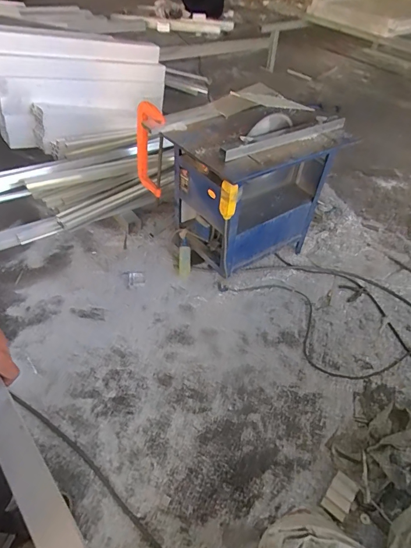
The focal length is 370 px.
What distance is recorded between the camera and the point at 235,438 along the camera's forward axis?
1.22m

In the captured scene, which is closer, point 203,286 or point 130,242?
point 203,286

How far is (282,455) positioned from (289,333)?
1.574 ft

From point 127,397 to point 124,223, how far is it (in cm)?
87.9

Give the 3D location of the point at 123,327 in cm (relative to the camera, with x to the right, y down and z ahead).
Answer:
(-33.2, 21.8, 148.5)

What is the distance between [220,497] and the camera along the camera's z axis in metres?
1.10

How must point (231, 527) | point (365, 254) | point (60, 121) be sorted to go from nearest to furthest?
point (231, 527) < point (365, 254) < point (60, 121)

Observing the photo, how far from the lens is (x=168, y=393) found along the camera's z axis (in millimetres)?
1312

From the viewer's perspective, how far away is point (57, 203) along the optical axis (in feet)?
5.73

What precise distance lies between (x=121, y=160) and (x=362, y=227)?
1.30 m

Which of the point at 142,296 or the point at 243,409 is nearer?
the point at 243,409

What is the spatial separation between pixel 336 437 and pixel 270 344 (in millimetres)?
400

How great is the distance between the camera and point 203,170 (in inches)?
54.90

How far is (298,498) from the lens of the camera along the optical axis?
3.628 feet

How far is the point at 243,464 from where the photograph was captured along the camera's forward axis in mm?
1170

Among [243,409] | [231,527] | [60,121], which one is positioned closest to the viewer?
[231,527]

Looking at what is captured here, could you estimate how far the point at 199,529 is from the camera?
1049 mm

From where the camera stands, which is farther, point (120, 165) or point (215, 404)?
point (120, 165)

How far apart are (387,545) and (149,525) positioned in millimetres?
676

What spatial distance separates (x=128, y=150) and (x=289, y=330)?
122.2 cm

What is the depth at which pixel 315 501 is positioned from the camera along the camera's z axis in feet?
3.59

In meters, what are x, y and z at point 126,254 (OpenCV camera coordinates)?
(-0.383, -0.095, 1.777)

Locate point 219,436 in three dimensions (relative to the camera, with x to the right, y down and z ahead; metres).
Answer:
(0.048, 0.543, 1.226)
